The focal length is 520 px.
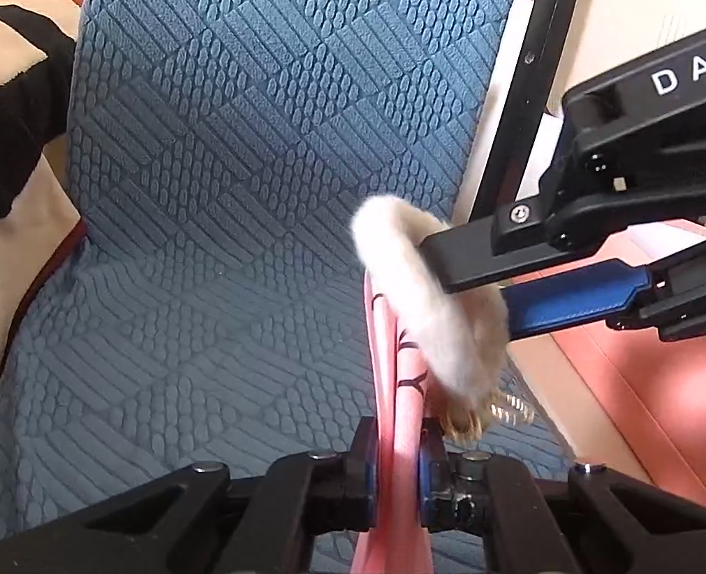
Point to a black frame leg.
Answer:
[547, 10]

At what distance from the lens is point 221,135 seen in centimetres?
42.1

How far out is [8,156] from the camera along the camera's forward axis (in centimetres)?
30.6

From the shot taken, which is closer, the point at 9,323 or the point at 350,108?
the point at 9,323

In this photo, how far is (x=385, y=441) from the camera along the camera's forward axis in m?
0.121

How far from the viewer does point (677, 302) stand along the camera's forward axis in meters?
0.149

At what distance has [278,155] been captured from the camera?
17.39 inches

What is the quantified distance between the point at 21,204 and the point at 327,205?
0.258 m

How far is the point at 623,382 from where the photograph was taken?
1.266ft

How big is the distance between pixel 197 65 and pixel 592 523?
0.418 m

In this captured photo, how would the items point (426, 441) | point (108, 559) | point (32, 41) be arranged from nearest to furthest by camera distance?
point (108, 559) → point (426, 441) → point (32, 41)

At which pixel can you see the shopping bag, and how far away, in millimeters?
(392, 373), 135 millimeters

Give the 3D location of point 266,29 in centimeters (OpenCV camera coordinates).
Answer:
(-7.3, -20.9, 38.9)

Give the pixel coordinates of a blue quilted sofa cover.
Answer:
(232, 149)

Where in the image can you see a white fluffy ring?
[435,303]

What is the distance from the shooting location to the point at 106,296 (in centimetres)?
36.8

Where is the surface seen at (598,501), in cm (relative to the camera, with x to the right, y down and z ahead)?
(4.0, 3.6, 7.6)

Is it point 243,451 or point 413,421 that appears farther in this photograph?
point 243,451

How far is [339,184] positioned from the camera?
1.497 ft

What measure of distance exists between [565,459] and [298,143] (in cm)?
32.9

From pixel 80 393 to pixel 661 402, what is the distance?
0.404 m
